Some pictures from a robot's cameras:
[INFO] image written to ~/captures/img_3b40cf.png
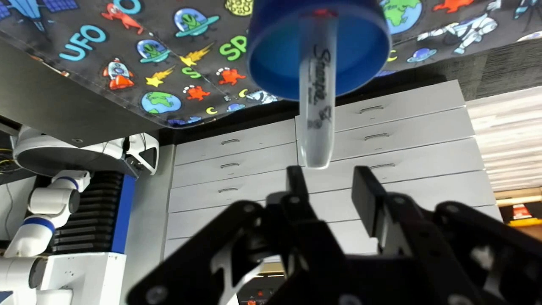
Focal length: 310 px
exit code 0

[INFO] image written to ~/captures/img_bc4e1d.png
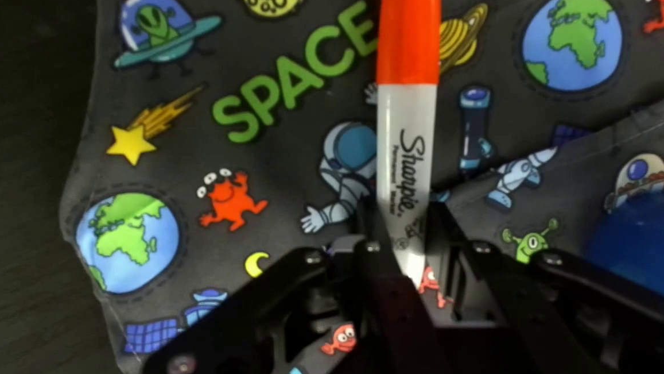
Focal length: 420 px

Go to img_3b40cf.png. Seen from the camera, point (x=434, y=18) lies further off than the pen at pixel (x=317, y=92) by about 0.09 m.
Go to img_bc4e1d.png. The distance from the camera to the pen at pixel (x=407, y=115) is 0.15 m.
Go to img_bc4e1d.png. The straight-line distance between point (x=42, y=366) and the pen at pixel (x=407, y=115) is 0.19 m.
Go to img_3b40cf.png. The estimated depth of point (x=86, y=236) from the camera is 1.71 m.
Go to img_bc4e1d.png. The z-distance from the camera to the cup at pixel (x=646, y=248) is 0.16 m.
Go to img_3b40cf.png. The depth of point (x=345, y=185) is 1.59 m.
